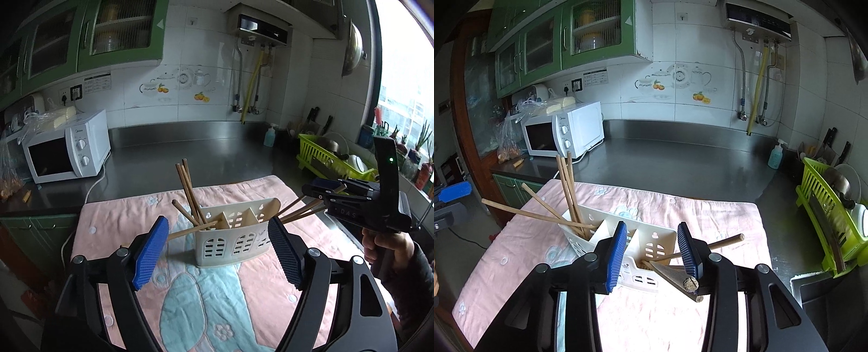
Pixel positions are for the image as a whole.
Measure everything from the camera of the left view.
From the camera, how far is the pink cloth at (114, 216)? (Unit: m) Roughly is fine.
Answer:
About 0.43 meters.
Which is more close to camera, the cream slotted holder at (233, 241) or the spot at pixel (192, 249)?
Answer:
The cream slotted holder at (233, 241).
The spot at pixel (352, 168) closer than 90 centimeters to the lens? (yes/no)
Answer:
Yes.
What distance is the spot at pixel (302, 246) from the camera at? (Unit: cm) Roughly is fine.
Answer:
About 8 centimeters.
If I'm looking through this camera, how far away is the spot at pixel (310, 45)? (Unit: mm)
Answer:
About 795 millimeters.
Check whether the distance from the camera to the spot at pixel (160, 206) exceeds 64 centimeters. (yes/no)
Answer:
No.
